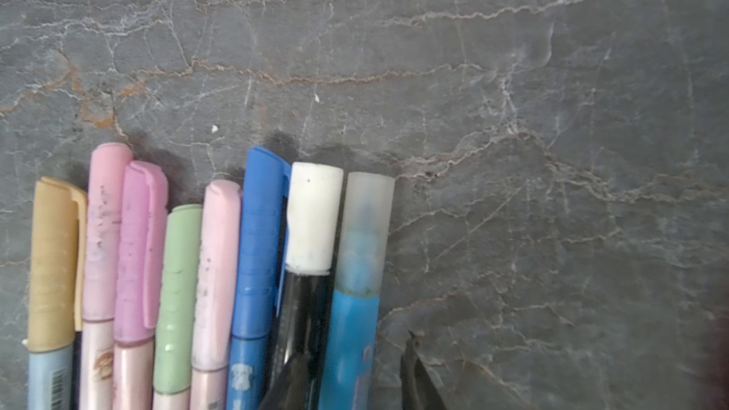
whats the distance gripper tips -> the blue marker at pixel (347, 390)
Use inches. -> Around 0.2 inches.
